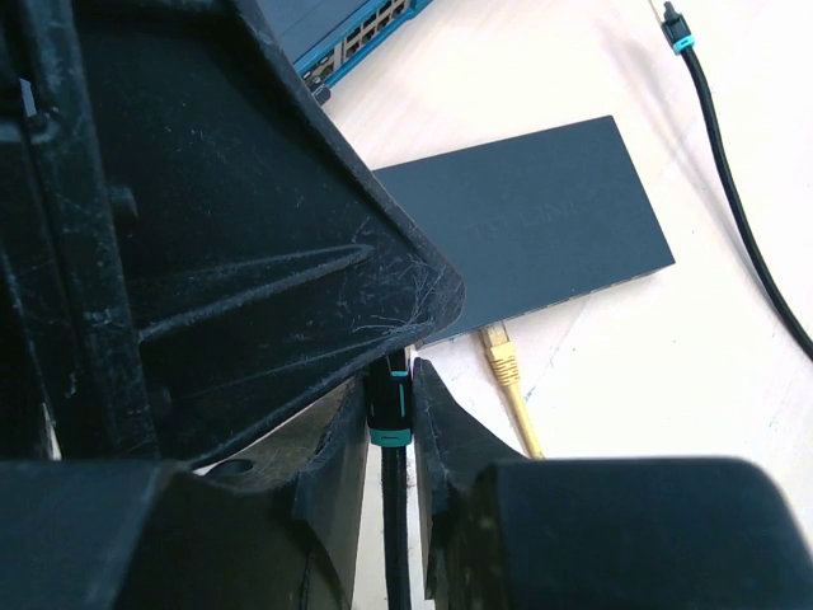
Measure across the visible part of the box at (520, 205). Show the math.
Actual size ≈ 9.7 cm
Endpoints: (500, 141), (551, 302)
Size in the image = √((551 - 500)² + (302 - 141)²) = 169 px
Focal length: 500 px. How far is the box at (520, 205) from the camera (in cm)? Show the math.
Distance = focal length × actual size / size in the image = 500 × 9.7 / 169 = 28.7 cm
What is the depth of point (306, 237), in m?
0.084
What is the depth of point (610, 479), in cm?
3.3
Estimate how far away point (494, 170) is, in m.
0.282
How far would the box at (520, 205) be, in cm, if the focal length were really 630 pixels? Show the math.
Distance = focal length × actual size / size in the image = 630 × 9.7 / 169 = 36.2 cm
